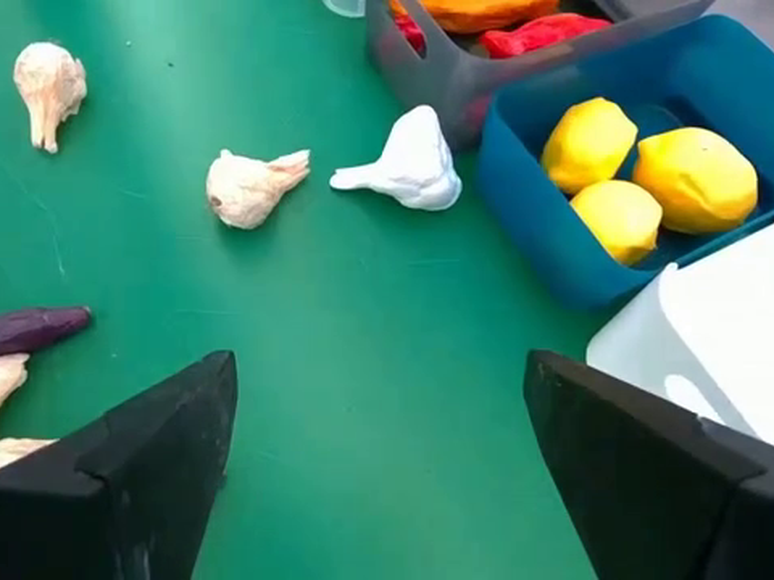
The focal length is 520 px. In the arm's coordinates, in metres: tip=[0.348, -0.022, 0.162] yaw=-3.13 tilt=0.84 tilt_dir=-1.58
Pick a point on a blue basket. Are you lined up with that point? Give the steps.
Blue basket: at (687, 97)
Where the gripper would land if lowered vertically: (346, 483)
Error right in the image ≈ 0.241 m
Error up in the image ≈ 0.251 m
Image right, in the arm's axes = (cos(yaw), sin(yaw)) = (cos(-3.13), sin(-3.13)) = (-1.000, -0.012)
Image up, in the arm's axes = (-sin(yaw), cos(yaw)) = (0.012, -1.000)
Move = error right × image right + error up × image up = 0.241 × (-1.000, -0.012) + 0.251 × (0.012, -1.000) = (-0.238, -0.254) m
Target = tip + move = (0.348, -0.022) + (-0.238, -0.254) = (0.110, -0.276) m
Length of the move = √((-0.238)² + (-0.254)²) = 0.348 m
Lined up (within 0.02 m)? 0.348 ≥ 0.02, so no
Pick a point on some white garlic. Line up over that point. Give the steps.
White garlic: at (410, 161)
Where the gripper would land if lowered vertically: (346, 483)
Error right in the image ≈ 0.037 m
Error up in the image ≈ 0.168 m
Image right, in the arm's axes = (cos(yaw), sin(yaw)) = (cos(-3.13), sin(-3.13)) = (-1.000, -0.012)
Image up, in the arm's axes = (-sin(yaw), cos(yaw)) = (0.012, -1.000)
Move = error right × image right + error up × image up = 0.037 × (-1.000, -0.012) + 0.168 × (0.012, -1.000) = (-0.035, -0.168) m
Target = tip + move = (0.348, -0.022) + (-0.035, -0.168) = (0.313, -0.190) m
Length of the move = √((-0.035)² + (-0.168)²) = 0.172 m
Already lined up (within 0.02 m)? 0.172 ≥ 0.02, so no
